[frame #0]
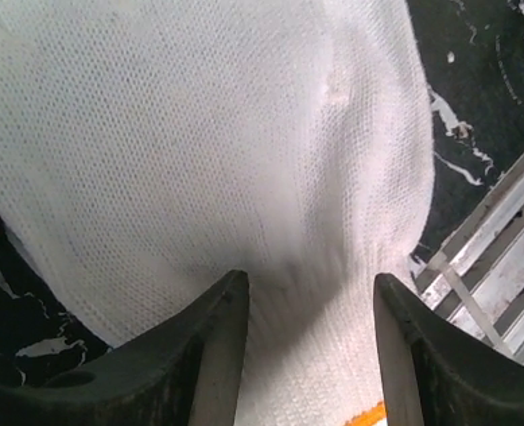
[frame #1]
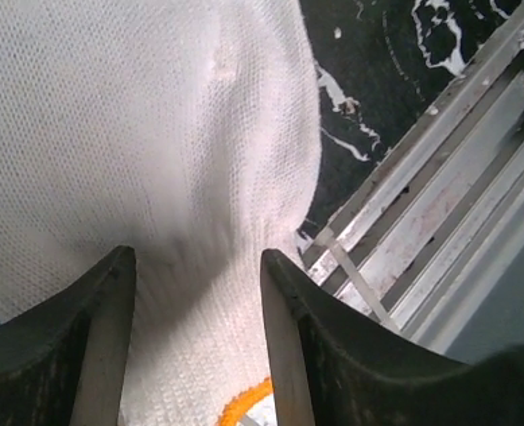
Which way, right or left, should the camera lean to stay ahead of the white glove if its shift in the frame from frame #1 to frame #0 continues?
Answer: right
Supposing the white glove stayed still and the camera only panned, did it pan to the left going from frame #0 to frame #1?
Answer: no
